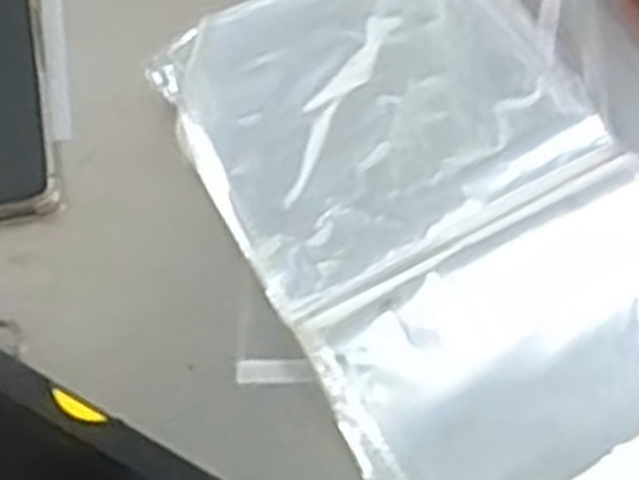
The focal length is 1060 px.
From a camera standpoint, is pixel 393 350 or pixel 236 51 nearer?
pixel 393 350

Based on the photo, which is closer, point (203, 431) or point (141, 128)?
point (203, 431)

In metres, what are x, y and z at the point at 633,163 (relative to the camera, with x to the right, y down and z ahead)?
(0.168, -0.041, 0.559)

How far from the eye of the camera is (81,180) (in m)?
0.578

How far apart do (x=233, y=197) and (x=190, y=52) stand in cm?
9.3

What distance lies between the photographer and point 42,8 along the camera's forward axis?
24.76 inches

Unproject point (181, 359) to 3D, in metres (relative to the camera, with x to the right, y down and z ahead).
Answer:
(-0.068, 0.060, 0.537)

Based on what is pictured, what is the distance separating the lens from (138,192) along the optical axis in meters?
0.573

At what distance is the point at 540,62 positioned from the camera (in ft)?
1.978

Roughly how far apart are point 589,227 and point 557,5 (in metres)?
0.155

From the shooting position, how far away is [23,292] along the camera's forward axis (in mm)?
551

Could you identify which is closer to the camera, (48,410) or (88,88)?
(48,410)

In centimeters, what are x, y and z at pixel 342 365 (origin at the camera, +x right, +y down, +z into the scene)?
(1.1, 6.0, 50.9)

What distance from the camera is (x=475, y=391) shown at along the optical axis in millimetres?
507

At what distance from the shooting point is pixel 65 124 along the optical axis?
59.3cm

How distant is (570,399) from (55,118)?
312 mm

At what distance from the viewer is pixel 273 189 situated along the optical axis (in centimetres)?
56.0

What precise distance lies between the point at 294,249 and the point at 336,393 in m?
0.082

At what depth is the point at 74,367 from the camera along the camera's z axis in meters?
0.538

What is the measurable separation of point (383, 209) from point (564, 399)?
0.137m

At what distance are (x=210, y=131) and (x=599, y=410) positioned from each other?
0.813 feet
